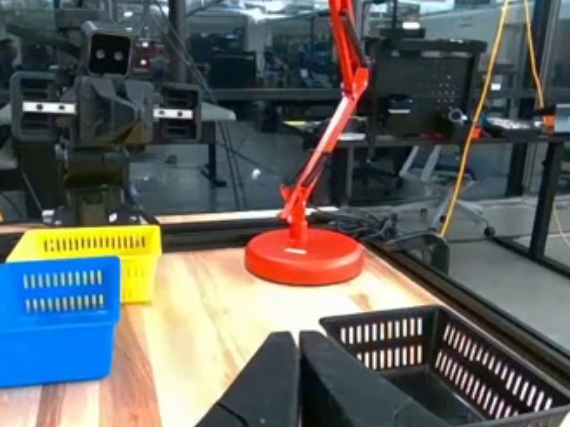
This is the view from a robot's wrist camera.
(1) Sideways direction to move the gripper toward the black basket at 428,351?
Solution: right
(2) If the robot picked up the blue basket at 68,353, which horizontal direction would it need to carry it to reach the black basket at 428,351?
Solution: right
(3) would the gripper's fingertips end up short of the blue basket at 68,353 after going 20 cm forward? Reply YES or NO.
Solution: YES
